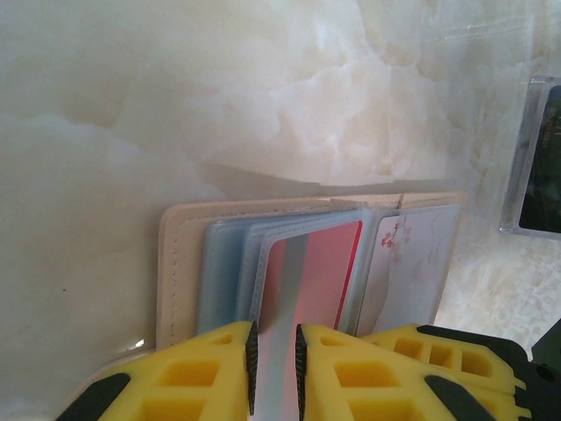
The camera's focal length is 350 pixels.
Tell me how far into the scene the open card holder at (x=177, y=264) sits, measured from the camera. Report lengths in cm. 9.1 centimeters
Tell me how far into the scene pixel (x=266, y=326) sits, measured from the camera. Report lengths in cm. 10.8 centimeters
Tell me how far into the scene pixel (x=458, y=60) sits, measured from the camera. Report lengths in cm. 15.8 centimeters
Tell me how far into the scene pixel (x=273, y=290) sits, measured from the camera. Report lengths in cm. 10.6 centimeters
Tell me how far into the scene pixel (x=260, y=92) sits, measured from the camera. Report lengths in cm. 9.8 centimeters
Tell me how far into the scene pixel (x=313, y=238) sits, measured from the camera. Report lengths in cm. 11.6 centimeters
